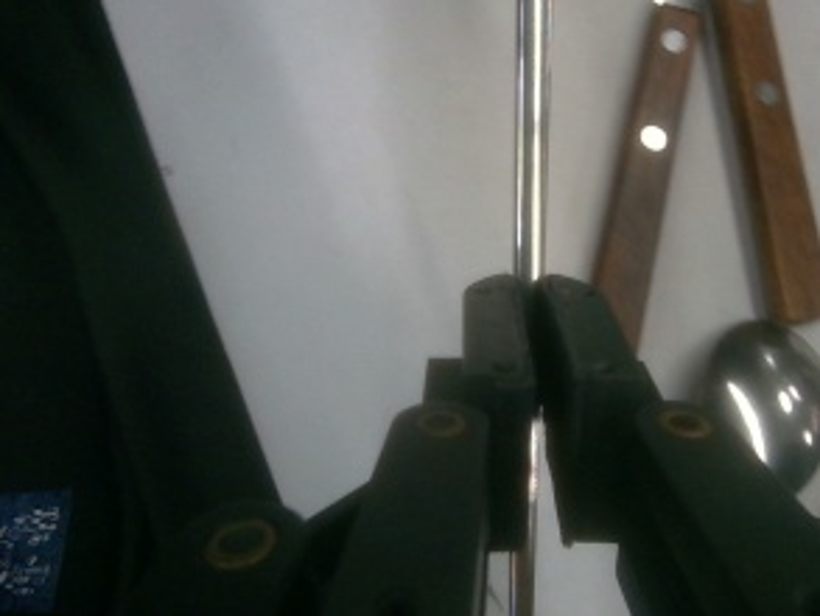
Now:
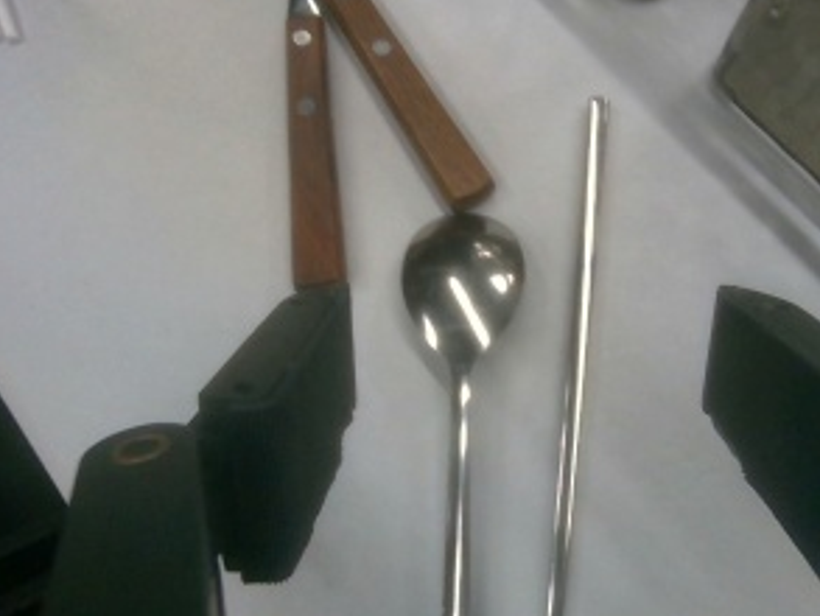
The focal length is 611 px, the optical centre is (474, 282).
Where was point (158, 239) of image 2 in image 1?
[430, 230]
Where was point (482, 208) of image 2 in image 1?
[802, 328]
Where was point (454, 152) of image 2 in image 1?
[807, 262]
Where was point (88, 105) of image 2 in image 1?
[381, 24]
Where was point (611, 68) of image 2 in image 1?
out of view
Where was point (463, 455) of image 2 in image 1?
hidden
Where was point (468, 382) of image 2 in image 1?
hidden
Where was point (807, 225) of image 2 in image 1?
out of view
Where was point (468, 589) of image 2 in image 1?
out of view
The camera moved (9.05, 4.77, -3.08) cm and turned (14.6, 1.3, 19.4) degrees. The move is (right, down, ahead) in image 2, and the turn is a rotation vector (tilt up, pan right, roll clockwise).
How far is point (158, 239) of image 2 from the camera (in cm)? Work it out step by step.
Same point in image 1: (430, 230)
Lens distortion: small
With the camera's turn undone = (430, 230) rotated by (-14.6, -1.3, -19.4) degrees = (427, 404)
Parallax in x = 427 − 158 = 269 px
Pixels from centre = 427 − 474 = -47 px
Depth = (focal length × move right − pixels from centre × move ahead) ÷ parallax = (611 × 9.05 − (-47) × (-3.08)) ÷ 269 = (5529.55 − 144.76) ÷ 269 = 5384.79 ÷ 269 = 20.0 cm
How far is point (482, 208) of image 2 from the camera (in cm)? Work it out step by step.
Same point in image 1: (802, 328)
Lens distortion: small
With the camera's turn undone = (802, 328) rotated by (-14.6, -1.3, -19.4) degrees = (817, 372)
Parallax in x = 817 − 482 = 335 px
Pixels from centre = 817 − 474 = 343 px
Depth = (focal length × move right − pixels from centre × move ahead) ÷ parallax = (611 × 9.05 − 343 × (-3.08)) ÷ 335 = (5529.55 − (-1056.44)) ÷ 335 = 6585.99 ÷ 335 = 19.7 cm
